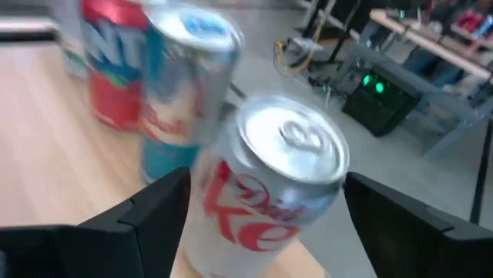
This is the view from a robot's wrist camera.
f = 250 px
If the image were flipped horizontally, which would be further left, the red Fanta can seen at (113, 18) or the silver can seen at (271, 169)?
the silver can
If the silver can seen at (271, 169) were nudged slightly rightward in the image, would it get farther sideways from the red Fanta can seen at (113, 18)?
yes
